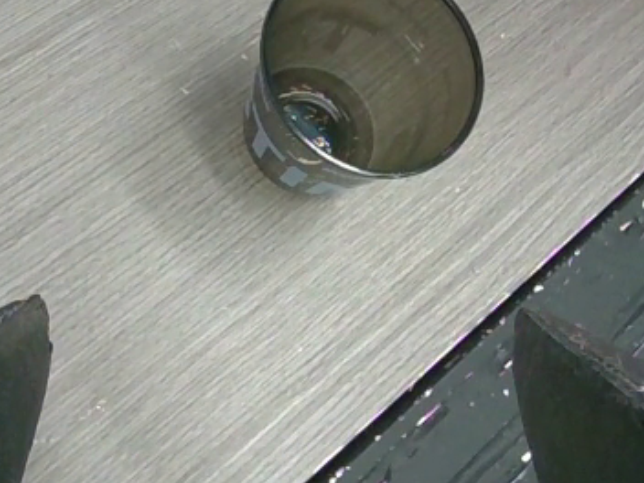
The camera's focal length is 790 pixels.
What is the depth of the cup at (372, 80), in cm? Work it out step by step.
True span ≈ 9.6 cm
Endpoints: (260, 58), (480, 103)
Apparent span = sqrt((480 - 260)^2 + (103 - 58)^2) = 225 px
Distance = focal length * true span / apparent span = 790 * 9.6 / 225 = 33.7 cm
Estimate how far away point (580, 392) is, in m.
0.114
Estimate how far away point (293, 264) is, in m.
0.368
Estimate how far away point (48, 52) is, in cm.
35.4
